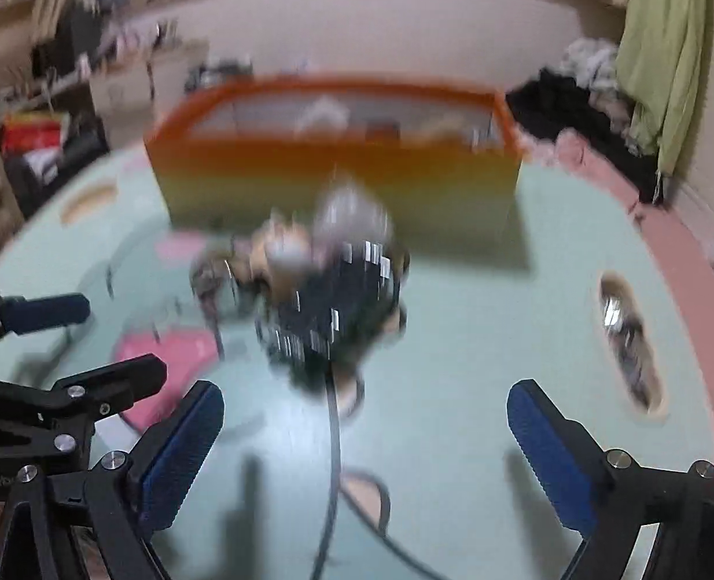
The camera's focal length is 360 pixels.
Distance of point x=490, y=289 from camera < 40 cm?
yes
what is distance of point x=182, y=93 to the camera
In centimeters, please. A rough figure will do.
123 cm
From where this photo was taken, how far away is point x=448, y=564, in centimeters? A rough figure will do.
9 cm
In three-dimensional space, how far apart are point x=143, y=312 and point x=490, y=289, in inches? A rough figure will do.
8 in
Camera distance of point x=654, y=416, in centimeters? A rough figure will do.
12 cm
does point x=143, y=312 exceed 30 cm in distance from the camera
no
